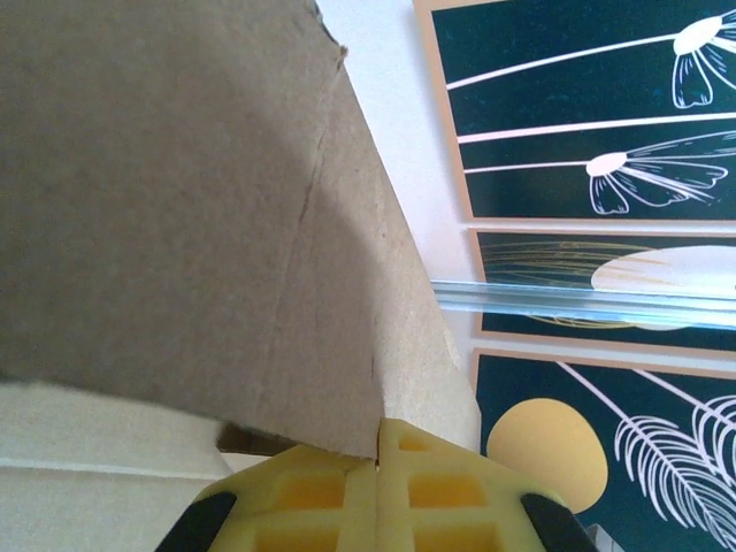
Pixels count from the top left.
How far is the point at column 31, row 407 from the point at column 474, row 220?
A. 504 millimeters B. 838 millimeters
A
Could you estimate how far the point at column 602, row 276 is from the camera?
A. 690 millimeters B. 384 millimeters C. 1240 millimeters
A
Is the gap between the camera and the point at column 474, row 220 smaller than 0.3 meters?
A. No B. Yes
A
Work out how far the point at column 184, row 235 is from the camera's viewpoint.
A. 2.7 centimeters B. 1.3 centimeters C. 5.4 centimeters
C
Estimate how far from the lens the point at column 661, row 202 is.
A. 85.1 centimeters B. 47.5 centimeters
B
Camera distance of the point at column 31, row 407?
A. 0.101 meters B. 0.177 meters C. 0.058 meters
B
